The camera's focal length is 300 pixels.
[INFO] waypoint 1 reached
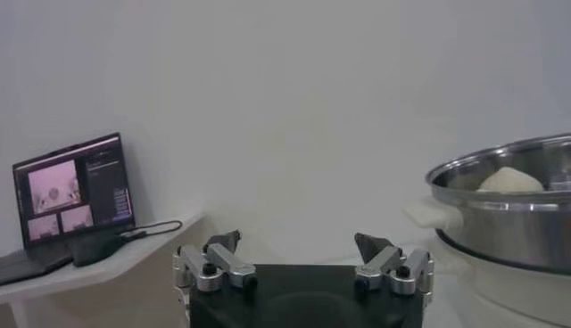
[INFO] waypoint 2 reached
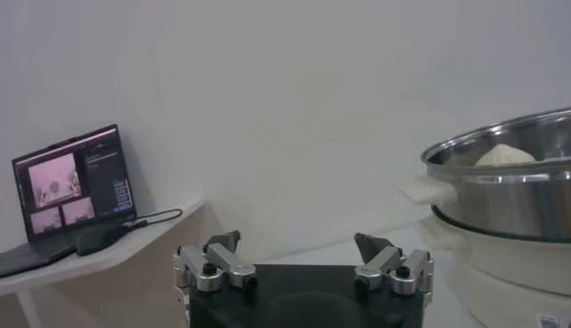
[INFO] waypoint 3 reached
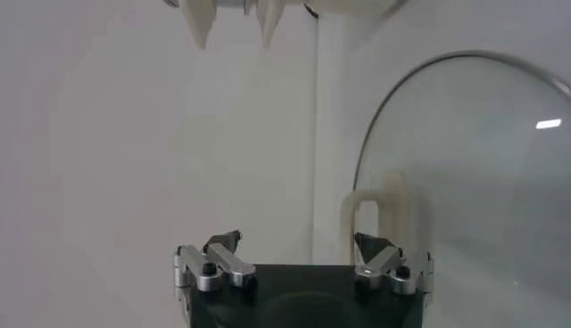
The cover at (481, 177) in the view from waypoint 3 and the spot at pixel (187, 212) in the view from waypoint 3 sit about 502 millimeters from each other.
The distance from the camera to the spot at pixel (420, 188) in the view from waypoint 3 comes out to 255 millimeters.
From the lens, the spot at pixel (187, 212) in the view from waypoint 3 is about 571 millimeters away.
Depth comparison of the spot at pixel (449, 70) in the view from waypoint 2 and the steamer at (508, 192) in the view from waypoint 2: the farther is the spot at pixel (449, 70) in the view from waypoint 2.
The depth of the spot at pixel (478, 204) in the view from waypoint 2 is 296 millimeters.
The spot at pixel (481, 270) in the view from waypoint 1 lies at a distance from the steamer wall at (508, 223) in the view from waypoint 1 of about 70 millimeters.
